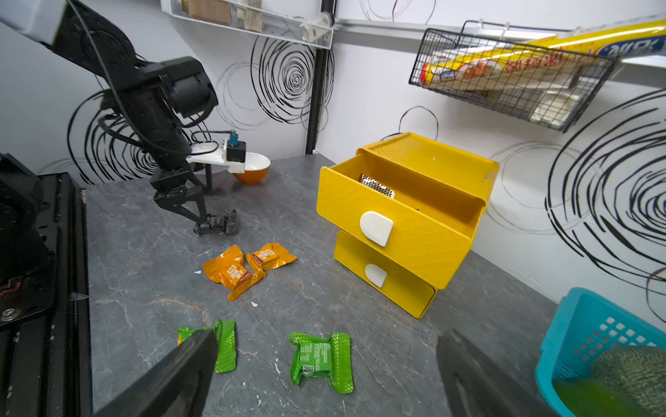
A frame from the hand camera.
(1) What distance is the green packet @ (322, 358) from the robot's fingertips?
A. 2098mm
B. 249mm
C. 507mm
D. 1032mm
Solution: B
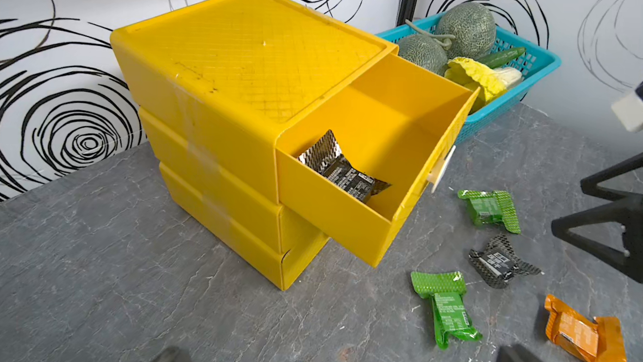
(2) What distance is the drawer @ (395, 117) from the robot's fingertips?
A. 147mm
B. 309mm
Solution: B
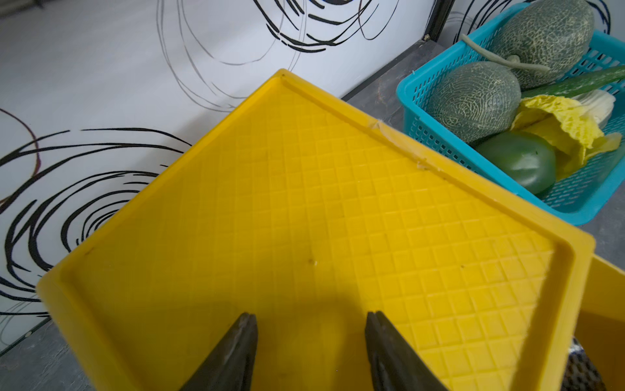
(3) What distance is the teal basket @ (563, 201) from the robot's fingertips?
A. 1397mm
B. 700mm
C. 350mm
Solution: C
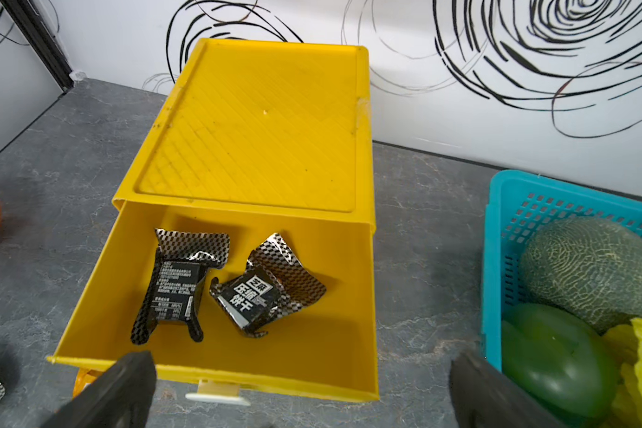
(4) What distance is the black chequered foil cookie packet @ (274, 289) from the robot's fingertips?
A. 143mm
B. 419mm
C. 245mm
Solution: A
